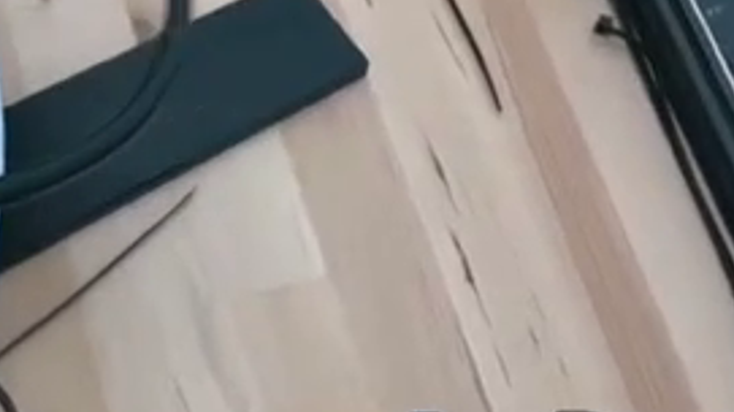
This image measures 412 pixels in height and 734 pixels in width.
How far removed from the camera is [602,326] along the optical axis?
34.9 cm

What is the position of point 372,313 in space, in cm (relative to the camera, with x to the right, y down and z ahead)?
(0.2, 4.1, 32.9)

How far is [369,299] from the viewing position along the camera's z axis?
1.084 ft

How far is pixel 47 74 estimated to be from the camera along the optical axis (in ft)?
1.12

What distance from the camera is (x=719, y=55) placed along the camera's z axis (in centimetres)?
41.1

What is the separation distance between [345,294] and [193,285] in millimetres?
56

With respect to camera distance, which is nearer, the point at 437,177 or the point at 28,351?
the point at 28,351

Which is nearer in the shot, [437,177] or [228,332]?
[228,332]

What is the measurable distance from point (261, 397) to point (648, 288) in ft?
0.56

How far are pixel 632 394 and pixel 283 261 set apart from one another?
0.484 ft

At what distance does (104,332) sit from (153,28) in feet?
0.41

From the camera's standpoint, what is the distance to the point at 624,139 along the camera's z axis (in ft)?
1.29

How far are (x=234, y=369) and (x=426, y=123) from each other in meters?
0.13

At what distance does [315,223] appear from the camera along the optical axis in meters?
0.34

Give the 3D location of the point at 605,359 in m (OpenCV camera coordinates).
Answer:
(0.096, 0.062, 0.343)

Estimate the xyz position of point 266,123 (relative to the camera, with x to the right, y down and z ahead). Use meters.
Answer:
(-0.039, -0.031, 0.349)

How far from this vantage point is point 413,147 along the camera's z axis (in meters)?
0.36

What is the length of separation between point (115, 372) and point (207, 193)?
0.248ft

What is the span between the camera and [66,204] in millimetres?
315

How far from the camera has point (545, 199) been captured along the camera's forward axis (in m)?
0.37

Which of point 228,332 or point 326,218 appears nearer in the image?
point 228,332
